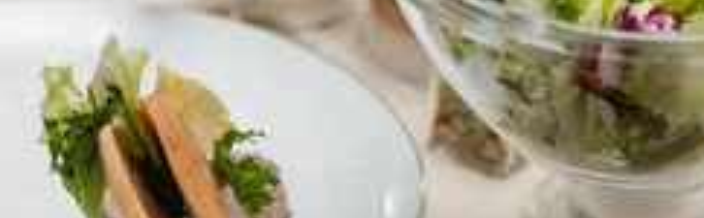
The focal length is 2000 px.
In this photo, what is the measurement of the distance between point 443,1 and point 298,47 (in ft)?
0.78

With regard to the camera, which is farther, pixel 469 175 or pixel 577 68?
pixel 469 175

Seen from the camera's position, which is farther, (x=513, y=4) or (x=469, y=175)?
(x=469, y=175)

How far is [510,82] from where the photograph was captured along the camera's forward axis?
0.91 metres

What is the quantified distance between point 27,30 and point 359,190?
0.24 meters

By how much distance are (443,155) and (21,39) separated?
0.25 m

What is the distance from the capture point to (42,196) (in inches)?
39.4

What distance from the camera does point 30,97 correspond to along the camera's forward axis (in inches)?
42.6

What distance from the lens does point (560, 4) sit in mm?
901

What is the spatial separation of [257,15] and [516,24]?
354mm

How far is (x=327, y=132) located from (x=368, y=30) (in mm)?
146

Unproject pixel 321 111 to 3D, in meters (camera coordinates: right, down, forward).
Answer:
(-0.02, 0.00, 1.08)

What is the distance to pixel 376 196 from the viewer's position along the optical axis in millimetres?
1008

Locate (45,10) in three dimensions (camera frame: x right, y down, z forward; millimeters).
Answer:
(-177, -57, 1147)

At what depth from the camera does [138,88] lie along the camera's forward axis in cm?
93

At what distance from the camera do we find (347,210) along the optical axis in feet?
3.28

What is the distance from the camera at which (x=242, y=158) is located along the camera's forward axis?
96cm

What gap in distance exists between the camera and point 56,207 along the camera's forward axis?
3.25ft

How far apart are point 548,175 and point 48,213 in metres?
0.27

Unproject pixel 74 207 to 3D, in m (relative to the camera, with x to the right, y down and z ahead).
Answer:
(-0.14, 0.05, 0.99)
